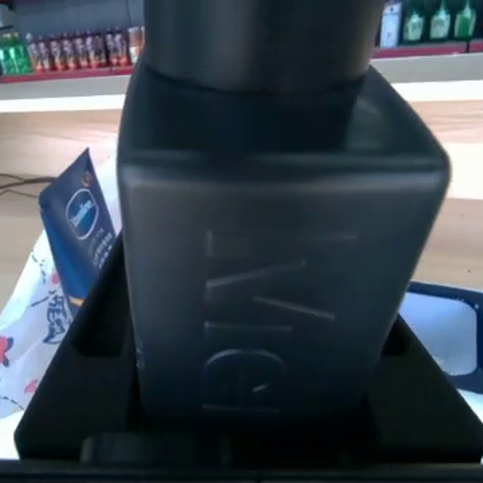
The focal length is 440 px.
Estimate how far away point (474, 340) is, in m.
0.26
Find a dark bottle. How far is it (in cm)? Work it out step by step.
Position in the image: (283, 163)
Opposite edges: (122, 216), (435, 216)
Span in pixels = 435 - 122 = 313 px
Physical span ≈ 3.6 cm
Distance = focal length × physical span / span in pixels = 440 × 3.6 / 313 = 5.1 cm
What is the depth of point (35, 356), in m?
0.33
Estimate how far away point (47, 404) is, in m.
0.07
